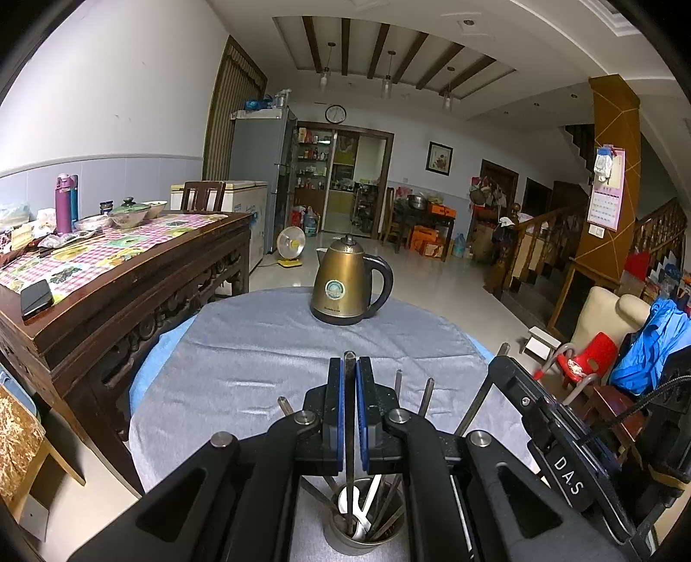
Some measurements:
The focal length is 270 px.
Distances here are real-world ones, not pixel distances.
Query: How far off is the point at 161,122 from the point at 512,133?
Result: 5.75 m.
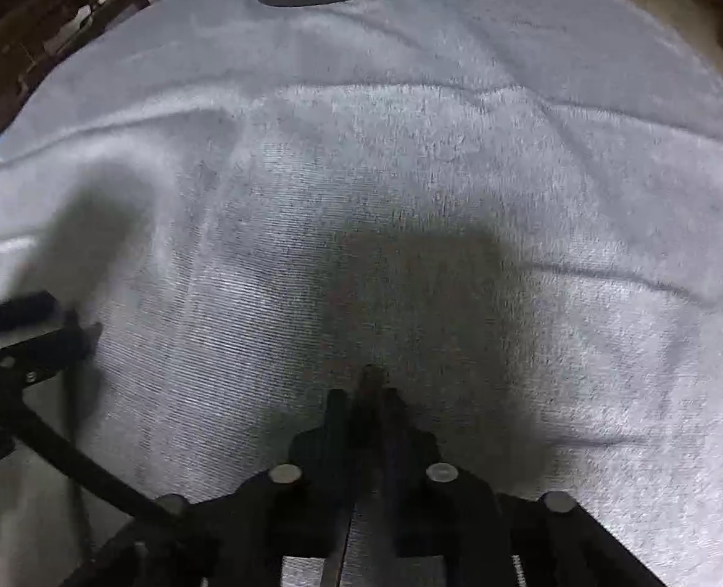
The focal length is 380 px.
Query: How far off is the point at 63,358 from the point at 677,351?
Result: 0.26 m.
